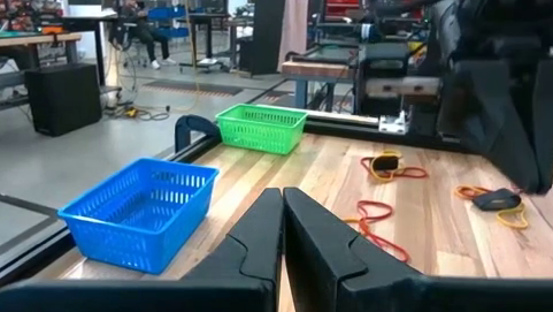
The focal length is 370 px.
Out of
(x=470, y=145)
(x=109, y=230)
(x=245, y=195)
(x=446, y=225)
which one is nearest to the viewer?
(x=470, y=145)

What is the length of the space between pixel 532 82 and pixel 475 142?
45mm

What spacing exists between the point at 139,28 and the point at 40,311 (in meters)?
5.01

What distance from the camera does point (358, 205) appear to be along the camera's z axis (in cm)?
50.7

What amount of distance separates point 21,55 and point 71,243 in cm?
364.4

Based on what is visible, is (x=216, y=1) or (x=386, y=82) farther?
(x=216, y=1)

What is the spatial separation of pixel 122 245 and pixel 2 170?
108.36 inches

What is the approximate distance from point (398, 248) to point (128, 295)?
41.9 centimetres

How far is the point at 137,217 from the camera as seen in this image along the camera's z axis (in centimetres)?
44.5

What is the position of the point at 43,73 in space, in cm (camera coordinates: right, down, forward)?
(-193.5, -68.5, 291.5)

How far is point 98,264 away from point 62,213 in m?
0.06

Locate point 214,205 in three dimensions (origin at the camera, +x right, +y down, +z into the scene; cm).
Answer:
(-8.2, 6.5, 48.8)

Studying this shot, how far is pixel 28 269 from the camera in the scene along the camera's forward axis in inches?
13.33

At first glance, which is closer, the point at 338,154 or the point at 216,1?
the point at 338,154

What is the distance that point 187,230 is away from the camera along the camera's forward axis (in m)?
0.40

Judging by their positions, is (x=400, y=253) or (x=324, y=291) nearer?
(x=324, y=291)

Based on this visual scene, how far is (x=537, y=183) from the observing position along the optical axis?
0.632ft

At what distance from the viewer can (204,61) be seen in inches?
217.35

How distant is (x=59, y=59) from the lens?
11.491 ft

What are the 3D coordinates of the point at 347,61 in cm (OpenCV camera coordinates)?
(35.1, -47.1, 186.6)

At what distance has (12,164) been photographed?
100.61 inches

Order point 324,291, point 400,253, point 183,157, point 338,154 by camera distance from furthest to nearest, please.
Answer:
point 338,154
point 183,157
point 400,253
point 324,291

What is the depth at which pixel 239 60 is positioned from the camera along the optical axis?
535.4 cm
